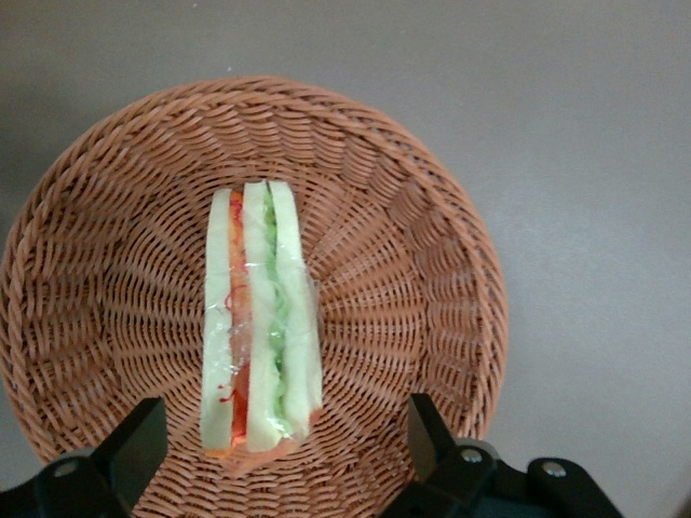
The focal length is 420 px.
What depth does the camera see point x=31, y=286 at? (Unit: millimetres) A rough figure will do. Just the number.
239
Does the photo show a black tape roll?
no
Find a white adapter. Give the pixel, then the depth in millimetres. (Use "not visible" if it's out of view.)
not visible
